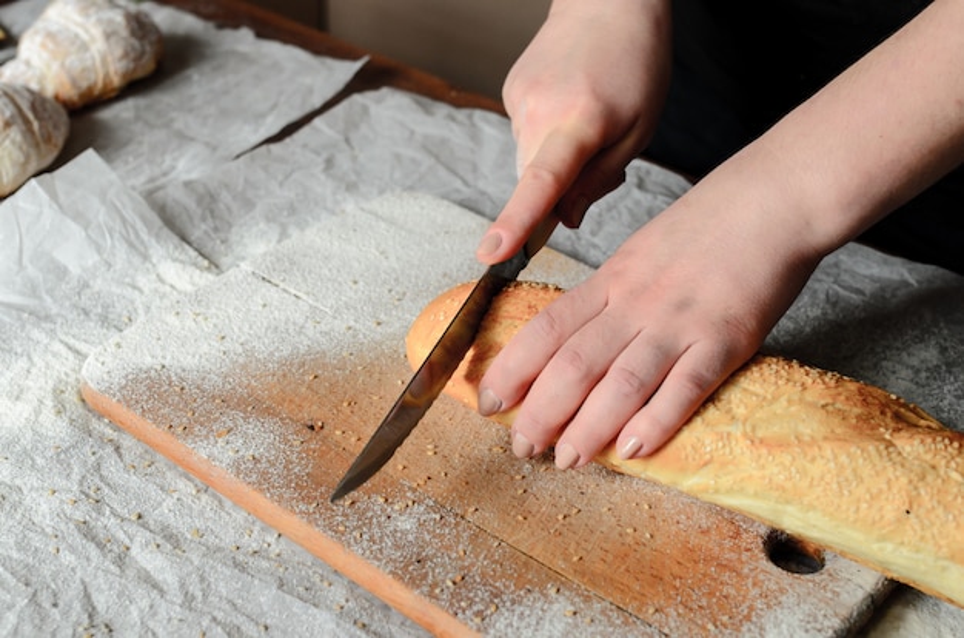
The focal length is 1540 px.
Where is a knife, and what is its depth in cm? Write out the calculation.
Location: (438, 364)
Edges: (336, 500), (552, 216)
Apparent span = sqrt((552 - 336)**2 + (500 - 216)**2) = 357 px
Actual span ~ 17.0 cm
Distance from the camera = focal length * actual span / apparent span = 1540 * 17.0 / 357 = 73.3 cm
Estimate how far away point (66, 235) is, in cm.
92.6
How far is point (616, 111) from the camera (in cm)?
83.1
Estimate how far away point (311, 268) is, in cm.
89.7
